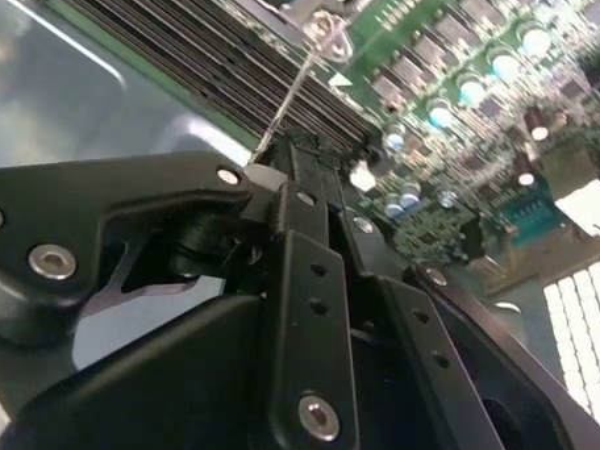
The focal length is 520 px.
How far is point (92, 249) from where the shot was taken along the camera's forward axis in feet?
0.24

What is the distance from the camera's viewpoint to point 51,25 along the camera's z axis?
0.20 meters

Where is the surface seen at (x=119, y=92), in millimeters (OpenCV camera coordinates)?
(-72, -53, 201)

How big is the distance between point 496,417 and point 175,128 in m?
0.16

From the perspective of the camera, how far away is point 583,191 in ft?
0.61

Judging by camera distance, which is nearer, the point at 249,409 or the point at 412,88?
the point at 249,409

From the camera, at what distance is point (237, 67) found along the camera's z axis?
0.20 meters

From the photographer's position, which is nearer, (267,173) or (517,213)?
(267,173)

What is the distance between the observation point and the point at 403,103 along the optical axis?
204mm

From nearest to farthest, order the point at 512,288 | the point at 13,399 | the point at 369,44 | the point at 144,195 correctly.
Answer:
1. the point at 13,399
2. the point at 144,195
3. the point at 369,44
4. the point at 512,288

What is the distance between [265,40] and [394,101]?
0.06m

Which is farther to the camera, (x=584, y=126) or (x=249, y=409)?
(x=584, y=126)

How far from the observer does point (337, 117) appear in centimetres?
20.8

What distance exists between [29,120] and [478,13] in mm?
154

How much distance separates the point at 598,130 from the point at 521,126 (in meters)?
0.03

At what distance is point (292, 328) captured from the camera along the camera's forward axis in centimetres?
7.6

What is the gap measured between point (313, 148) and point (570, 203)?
3.99 inches

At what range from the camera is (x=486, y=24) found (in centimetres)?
17.9

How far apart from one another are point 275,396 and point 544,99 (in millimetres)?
174

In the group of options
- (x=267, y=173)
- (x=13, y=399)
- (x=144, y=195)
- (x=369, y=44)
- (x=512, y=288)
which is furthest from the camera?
(x=512, y=288)

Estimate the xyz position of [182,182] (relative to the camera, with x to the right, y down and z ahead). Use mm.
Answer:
(-23, -8, 99)

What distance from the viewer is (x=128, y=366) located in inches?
2.57

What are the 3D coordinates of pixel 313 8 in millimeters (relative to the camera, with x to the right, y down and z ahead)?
(5, -75, 176)
